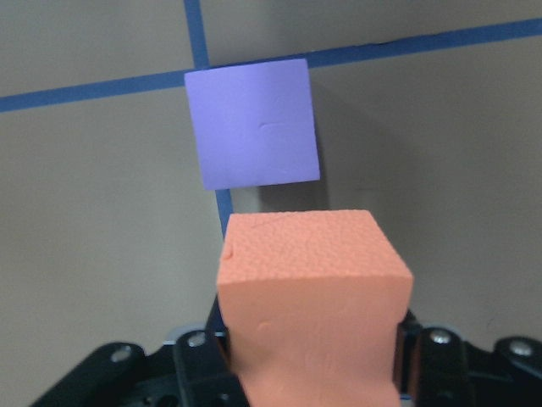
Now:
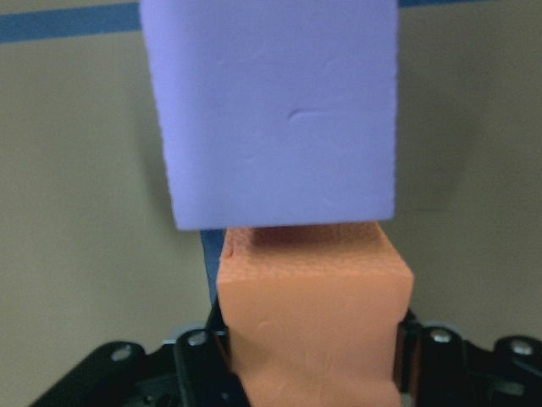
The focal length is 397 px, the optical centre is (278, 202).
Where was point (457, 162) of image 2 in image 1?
[382, 157]
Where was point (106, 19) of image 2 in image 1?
[160, 81]
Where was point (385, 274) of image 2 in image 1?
moved
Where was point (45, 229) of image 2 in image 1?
[119, 213]
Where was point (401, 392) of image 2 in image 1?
on the gripper
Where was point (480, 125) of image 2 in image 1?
[394, 132]
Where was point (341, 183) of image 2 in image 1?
[289, 160]
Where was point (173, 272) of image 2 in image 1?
[201, 240]
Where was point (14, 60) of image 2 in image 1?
[105, 107]
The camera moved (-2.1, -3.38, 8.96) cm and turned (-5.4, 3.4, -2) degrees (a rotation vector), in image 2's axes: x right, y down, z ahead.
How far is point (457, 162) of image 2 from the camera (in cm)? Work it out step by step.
In image 1: (382, 157)
Lens distortion: small
Without the rotation = (382, 157) rotated by (5.4, -3.4, 2) degrees = (361, 123)
Disparity in x = 361 − 457 = -96 px
Pixels from centre = 361 − 278 = 83 px
Depth = (focal length × move right − pixels from centre × move ahead) / disparity = (397 × (-2.1) − 83 × 8.96) / (-96) = (-833.7 − 743.68) / (-96) = -1577.38 / (-96) = 16.4 cm
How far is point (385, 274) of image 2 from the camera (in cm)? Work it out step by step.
In image 1: it moved, so can't triangulate
Estimated depth ≈ 11.5 cm
